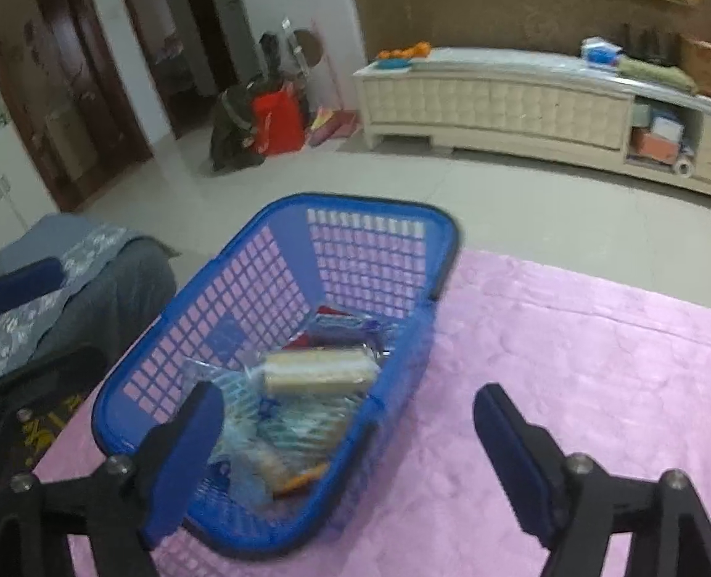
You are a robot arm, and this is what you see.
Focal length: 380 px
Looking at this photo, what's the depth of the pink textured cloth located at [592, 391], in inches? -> Roughly 10.3 inches.
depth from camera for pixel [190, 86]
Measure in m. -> Roughly 2.983 meters.
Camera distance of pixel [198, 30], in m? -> Roughly 2.425 meters.
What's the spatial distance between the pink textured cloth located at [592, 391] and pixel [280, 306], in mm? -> Roughly 297 millimeters.
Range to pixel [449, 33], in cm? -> Roughly 133.4 centimeters.
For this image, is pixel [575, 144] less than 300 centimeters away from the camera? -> Yes.
